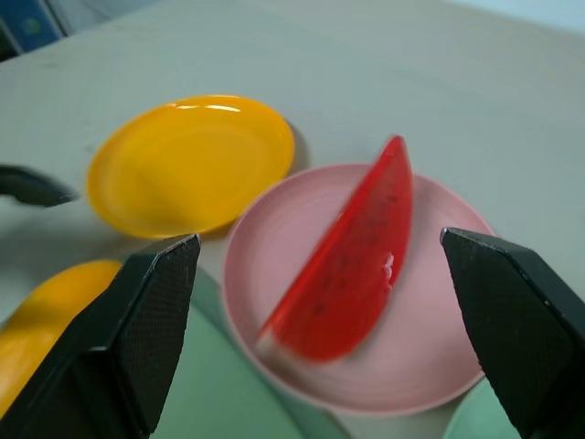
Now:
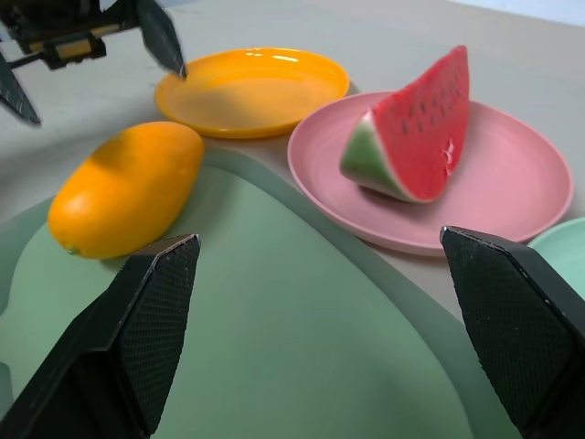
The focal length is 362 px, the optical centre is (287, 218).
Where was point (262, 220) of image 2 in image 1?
[204, 360]
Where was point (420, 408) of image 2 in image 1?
out of view
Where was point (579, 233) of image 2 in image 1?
hidden
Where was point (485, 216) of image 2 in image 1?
[433, 330]
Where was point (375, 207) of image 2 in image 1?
hidden
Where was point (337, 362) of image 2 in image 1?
out of view
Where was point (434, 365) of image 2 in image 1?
out of view
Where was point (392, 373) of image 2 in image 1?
out of view
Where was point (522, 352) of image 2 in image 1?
on the gripper
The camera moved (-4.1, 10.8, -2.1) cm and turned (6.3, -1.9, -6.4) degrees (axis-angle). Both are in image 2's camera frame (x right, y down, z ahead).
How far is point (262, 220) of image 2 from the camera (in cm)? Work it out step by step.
Match in image 1: (204, 360)
Lens distortion: small
Corrected for the turn = (204, 360) rotated by (-6.3, 1.9, 6.4) degrees = (195, 397)
Disparity in y = 397 - 220 = 177 px
Pixels from centre = 397 - 218 = 179 px
Depth = (focal length * move down - pixels from centre * move ahead) / disparity = (362 * 10.8 - 179 * (-2.1)) / 177 = (3909.6 - (-375.9)) / 177 = 4285.5 / 177 = 24.2 cm
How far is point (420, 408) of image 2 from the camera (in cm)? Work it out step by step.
Match in image 1: out of view, so can't triangulate
Depth by eye ~ 15.3 cm
